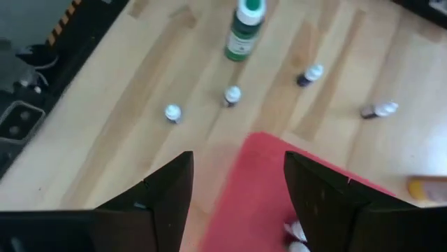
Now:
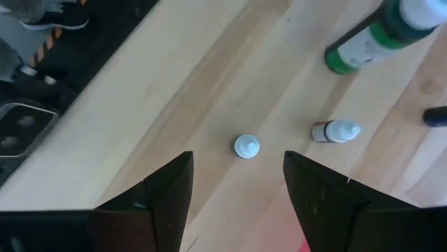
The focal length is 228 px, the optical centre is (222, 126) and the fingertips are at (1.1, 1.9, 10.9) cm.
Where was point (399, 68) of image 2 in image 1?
[275, 51]
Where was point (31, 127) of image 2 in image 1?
[28, 120]
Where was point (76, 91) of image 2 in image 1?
[56, 96]
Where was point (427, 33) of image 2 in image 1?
[257, 27]
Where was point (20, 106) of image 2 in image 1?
[20, 105]
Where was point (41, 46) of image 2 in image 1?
[29, 72]
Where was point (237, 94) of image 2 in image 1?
[168, 82]
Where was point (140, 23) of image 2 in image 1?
[98, 45]
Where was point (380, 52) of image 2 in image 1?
[243, 42]
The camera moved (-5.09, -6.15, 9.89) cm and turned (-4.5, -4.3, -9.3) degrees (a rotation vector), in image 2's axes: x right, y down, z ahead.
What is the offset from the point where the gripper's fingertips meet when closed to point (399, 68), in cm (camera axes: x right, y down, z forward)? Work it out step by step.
Same point in image 1: (275, 51)
Lens distortion: small
Without the rotation = (275, 51) rotated by (4.5, 4.3, 9.3) degrees = (309, 40)
Disparity in x = 309 - 399 = -90 px
Pixels from centre = 309 - 222 = 87 px
Depth = (focal length · move right - pixels from centre · move ahead) / disparity = (228 · (-5.09) - 87 · 9.89) / (-90) = (-1160.52 - 860.43) / (-90) = -2020.95 / (-90) = 22.5 cm
Right of the camera ≈ 17.8 cm
Down from the camera ≈ -5.8 cm
Offset = (right, down, depth) - fingertips = (17.8, -5.8, 22.5) - (1.1, 1.9, 10.9) = (16.7, -7.7, 11.6) cm
Between the fingers? no
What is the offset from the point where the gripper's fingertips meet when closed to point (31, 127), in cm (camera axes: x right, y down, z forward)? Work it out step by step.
Same point in image 1: (28, 120)
Lens distortion: small
Without the rotation = (28, 120) rotated by (4.5, 4.3, 9.3) degrees = (59, 74)
Disparity in y = 74 - 127 = -53 px
Pixels from centre = 74 - 126 = -52 px
Depth = (focal length · move down - pixels from centre · move ahead) / disparity = (228 · (-6.15) - (-52) · 9.89) / (-53) = (-1402.2 - (-514.28)) / (-53) = -887.92 / (-53) = 16.8 cm
Right of the camera ≈ -14.3 cm
Down from the camera ≈ 0.1 cm
Offset = (right, down, depth) - fingertips = (-14.3, 0.1, 16.8) - (1.1, 1.9, 10.9) = (-15.4, -1.8, 5.9) cm
Between the fingers? no
